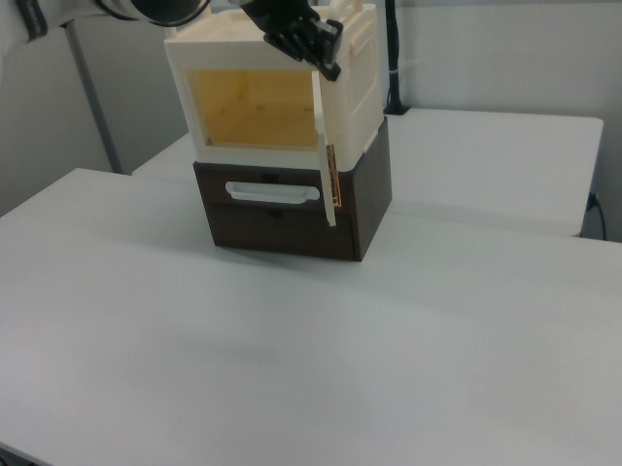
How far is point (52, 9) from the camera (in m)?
0.614
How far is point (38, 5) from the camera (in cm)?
60.2
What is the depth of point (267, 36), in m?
0.783
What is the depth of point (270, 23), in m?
0.696
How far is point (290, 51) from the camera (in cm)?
79.0
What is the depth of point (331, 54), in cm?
74.3
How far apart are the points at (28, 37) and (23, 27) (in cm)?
1.1
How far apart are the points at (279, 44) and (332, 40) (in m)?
0.101
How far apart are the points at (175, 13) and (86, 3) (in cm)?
12.2
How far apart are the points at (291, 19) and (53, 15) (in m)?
0.259
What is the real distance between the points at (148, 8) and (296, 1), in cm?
19.0
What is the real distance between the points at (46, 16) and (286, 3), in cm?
25.8
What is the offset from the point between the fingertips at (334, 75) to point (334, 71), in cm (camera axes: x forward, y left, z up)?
-2.2, 0.1, -0.1
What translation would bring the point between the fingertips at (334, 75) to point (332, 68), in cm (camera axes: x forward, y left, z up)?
-2.6, 0.4, 0.2
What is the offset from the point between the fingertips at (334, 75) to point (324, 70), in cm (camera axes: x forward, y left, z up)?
-2.2, 1.5, 0.1
